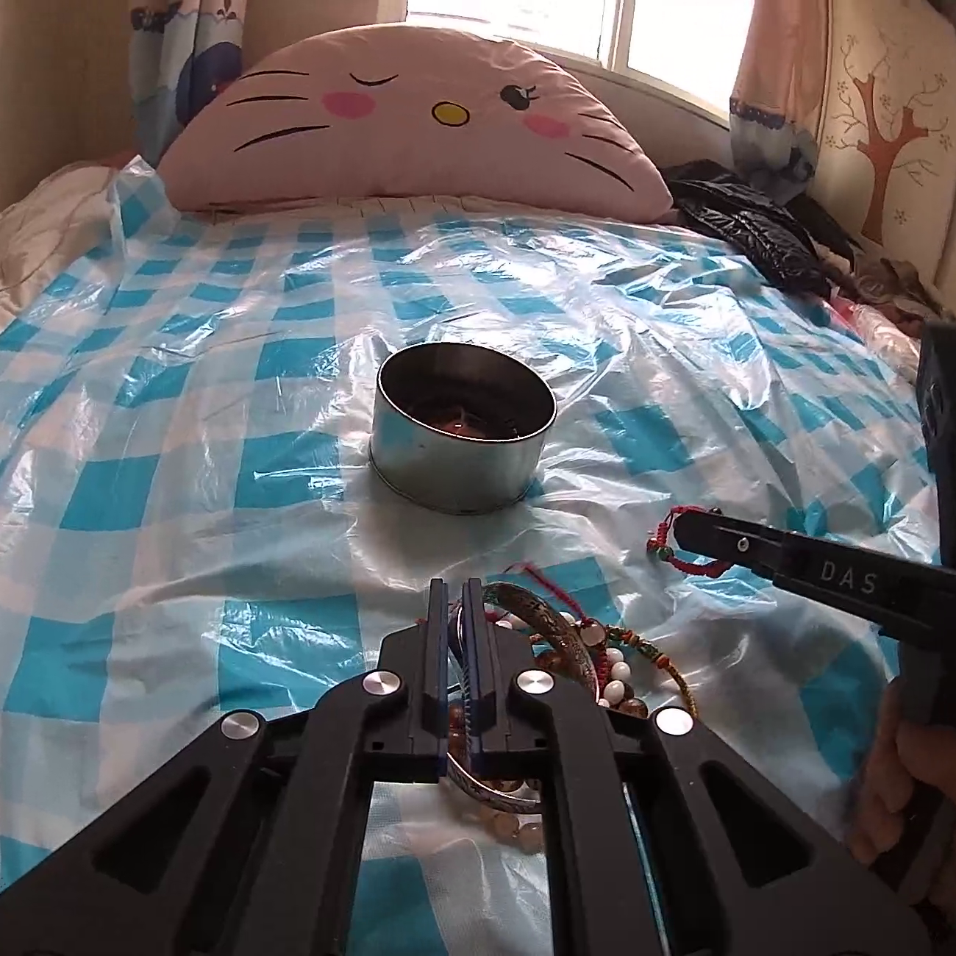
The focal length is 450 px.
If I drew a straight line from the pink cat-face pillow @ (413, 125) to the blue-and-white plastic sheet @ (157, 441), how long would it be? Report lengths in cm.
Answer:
77.9 centimetres.
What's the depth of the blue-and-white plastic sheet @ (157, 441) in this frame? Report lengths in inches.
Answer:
9.3 inches.
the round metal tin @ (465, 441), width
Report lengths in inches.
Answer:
3.4 inches.
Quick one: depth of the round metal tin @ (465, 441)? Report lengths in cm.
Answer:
20.6 centimetres.
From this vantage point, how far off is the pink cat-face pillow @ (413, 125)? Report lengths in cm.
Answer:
66.1 centimetres.
